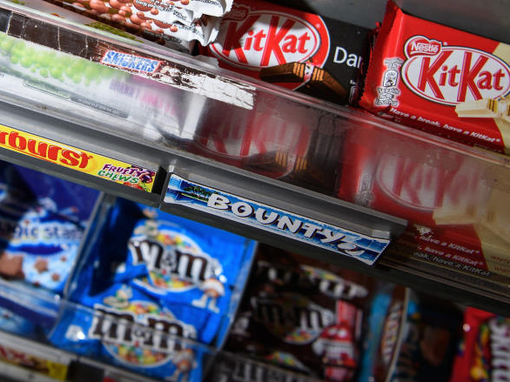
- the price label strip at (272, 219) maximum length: 3.9 inches
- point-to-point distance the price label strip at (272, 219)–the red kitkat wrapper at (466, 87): 5.3 inches
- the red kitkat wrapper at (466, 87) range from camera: 16.5 inches
